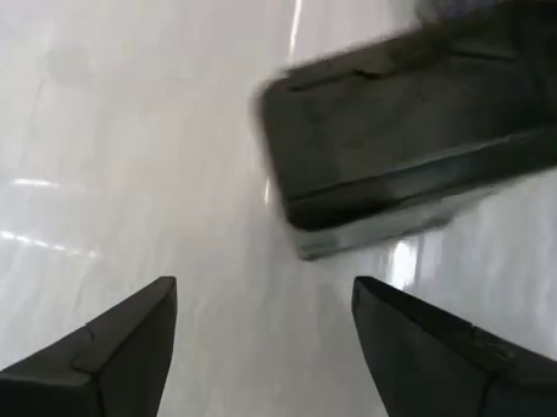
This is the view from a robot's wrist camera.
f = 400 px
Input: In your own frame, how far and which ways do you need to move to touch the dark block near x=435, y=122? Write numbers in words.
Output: right: two centimetres; up: five centimetres; back: three centimetres
